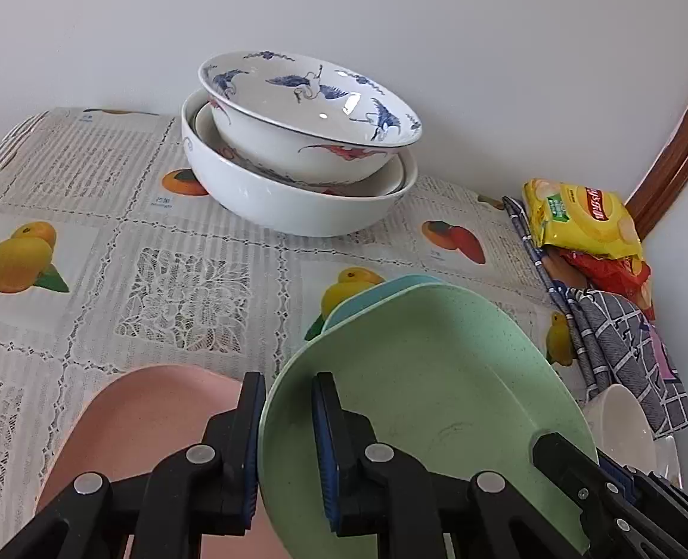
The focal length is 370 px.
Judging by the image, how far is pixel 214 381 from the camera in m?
0.17

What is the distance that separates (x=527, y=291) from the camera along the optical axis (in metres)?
0.38

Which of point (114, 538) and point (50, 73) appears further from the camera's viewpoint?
point (50, 73)

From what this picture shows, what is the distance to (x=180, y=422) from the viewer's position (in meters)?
0.16

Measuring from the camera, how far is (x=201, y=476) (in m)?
0.07

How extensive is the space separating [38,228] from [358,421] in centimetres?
26.0

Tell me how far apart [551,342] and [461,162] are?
259mm

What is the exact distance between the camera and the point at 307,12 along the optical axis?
30.0 centimetres

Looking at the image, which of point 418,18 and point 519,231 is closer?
point 418,18

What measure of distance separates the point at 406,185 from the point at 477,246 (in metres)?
0.16

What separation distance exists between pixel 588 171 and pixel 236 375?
621 mm

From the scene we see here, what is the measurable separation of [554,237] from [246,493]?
1.494 ft

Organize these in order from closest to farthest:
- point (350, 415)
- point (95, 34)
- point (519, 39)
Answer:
1. point (350, 415)
2. point (95, 34)
3. point (519, 39)

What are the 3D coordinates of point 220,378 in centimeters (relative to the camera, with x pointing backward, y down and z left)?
(-16.5, 4.8, 5.8)

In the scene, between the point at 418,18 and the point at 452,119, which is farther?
the point at 452,119

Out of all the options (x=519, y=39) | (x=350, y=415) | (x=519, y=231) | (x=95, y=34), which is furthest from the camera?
(x=519, y=231)

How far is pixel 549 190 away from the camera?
16.82 inches

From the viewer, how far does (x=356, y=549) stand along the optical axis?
10.1cm

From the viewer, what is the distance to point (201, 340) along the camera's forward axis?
203 millimetres

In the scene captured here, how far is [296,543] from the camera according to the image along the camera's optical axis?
0.09m

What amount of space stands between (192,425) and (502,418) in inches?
6.07

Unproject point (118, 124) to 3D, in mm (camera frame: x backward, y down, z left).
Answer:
(-303, -164, 226)

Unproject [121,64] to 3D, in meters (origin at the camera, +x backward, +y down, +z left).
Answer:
(-0.288, -0.234, 0.224)
